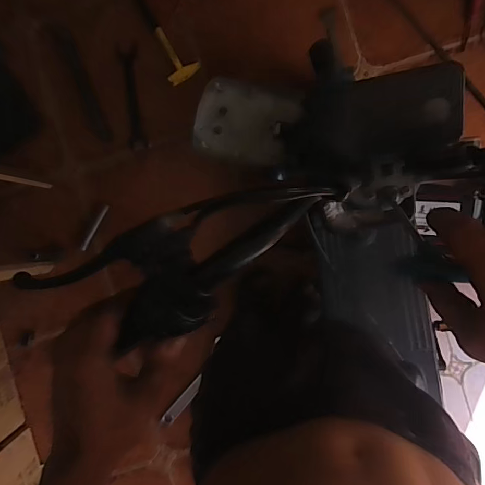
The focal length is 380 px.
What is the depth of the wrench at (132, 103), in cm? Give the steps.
Opposite edges: (126, 49), (139, 149)
True size across the view ≈ 31.4 cm
Apparent size = √((139 - 126)² + (149 - 49)²) = 101 px
Depth = focal length × true size / apparent size = 380 × 31.4 / 101 = 118.1 cm
